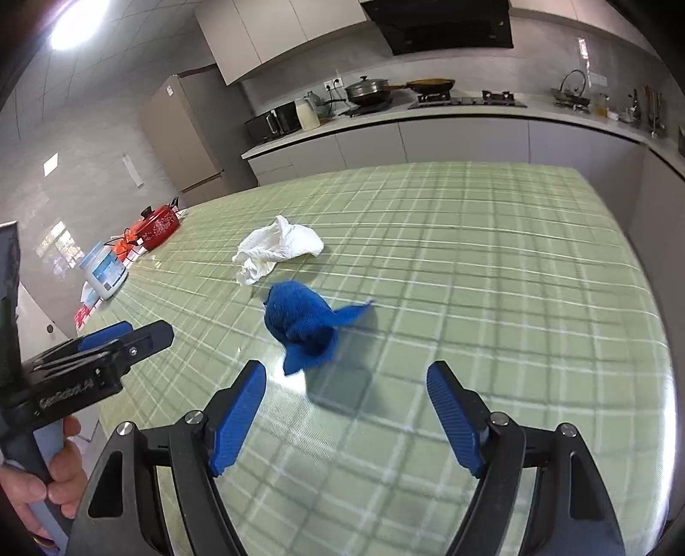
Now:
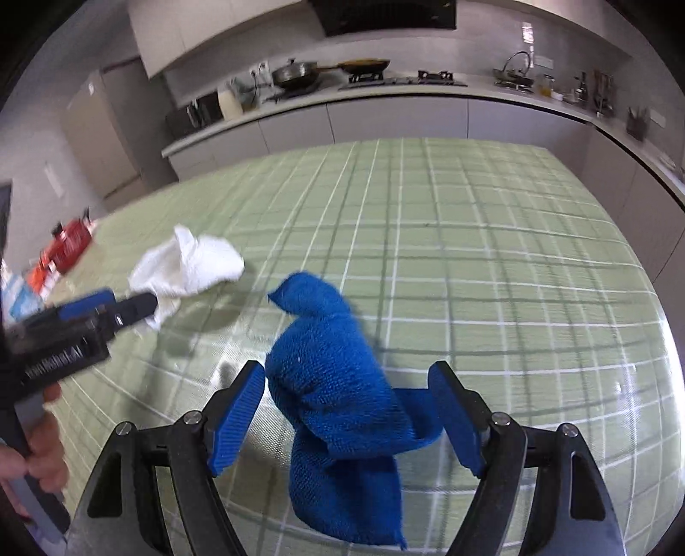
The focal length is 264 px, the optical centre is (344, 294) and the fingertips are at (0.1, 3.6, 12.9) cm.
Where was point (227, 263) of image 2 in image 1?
[313, 243]
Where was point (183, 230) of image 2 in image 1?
[283, 218]
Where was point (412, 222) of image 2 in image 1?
[443, 226]
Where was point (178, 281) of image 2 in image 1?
[277, 250]
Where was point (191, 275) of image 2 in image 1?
[287, 246]
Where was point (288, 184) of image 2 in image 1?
[359, 194]
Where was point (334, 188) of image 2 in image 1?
[391, 200]
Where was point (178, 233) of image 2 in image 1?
[280, 219]
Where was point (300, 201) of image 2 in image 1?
[367, 207]
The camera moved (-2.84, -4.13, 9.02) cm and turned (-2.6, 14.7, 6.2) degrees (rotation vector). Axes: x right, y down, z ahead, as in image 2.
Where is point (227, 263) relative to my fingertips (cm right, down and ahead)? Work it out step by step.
Match in image 1: (313, 243)
Lens distortion: small
With the camera's turn undone = (313, 243) rotated by (2.6, -14.7, -6.2) degrees = (233, 234)
Parallax in y = 234 − 263 = -29 px
Pixels from centre = 234 − 294 = -60 px
Depth = (focal length × move down − pixels from centre × move ahead) / parallax = (264 × (-4.13) − (-60) × 9.02) / (-29) = (-1090.32 − (-541.2)) / (-29) = -549.12 / (-29) = 18.9 cm
Right of the camera ≈ -9.0 cm
Down from the camera ≈ -2.4 cm
Offset = (right, down, depth) − fingertips = (-9.0, -2.4, 18.9) − (0.1, 3.6, 12.9) = (-9.1, -6.0, 6.0) cm
Is that point where the fingertips would close? no
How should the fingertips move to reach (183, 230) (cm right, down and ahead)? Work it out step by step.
Match in image 1: (283, 218)
Lens distortion: too large to triangulate
Depth ≈ 17.6 cm
Right of the camera ≈ -12.7 cm
Down from the camera ≈ -5.1 cm
Offset = (right, down, depth) − fingertips = (-12.7, -5.1, 17.6) − (0.1, 3.6, 12.9) = (-12.8, -8.7, 4.7) cm
Is that point where the fingertips would close? no
